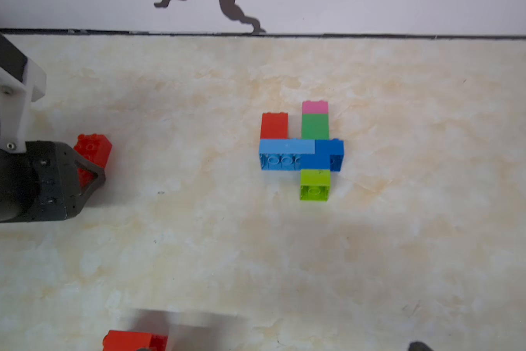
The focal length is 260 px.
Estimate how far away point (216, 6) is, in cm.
45.1
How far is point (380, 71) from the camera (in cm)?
38.9
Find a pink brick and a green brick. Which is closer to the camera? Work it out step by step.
Pink brick: at (311, 107), depth ≈ 32.3 cm
Green brick: at (314, 178), depth ≈ 27.6 cm
Depths: 27.6 < 32.3
Closer to the camera: green brick
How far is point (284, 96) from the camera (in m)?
0.38
